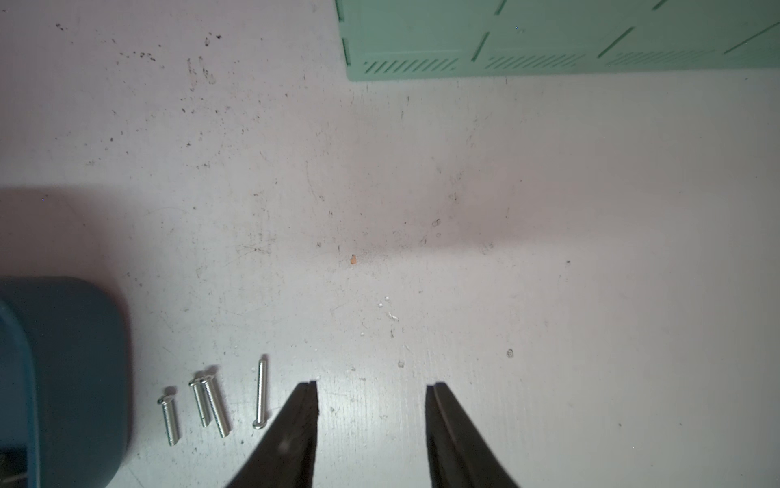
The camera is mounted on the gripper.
The thin silver screw at (166,400) — how far ahead of the fingertips along the approach axis?
Answer: Counting only the direction the gripper points, the thin silver screw at (166,400) is ahead of the jaw tips by 6.2cm.
In the photo, does the thin silver screw at (166,400) appear to the left of the hand?
Answer: Yep
As viewed from the wrist camera, by how much is the thin silver screw at (166,400) above or below the gripper's line?
Answer: Seen from the wrist camera, the thin silver screw at (166,400) sits off the gripper axis vertically, at 9.1cm down.
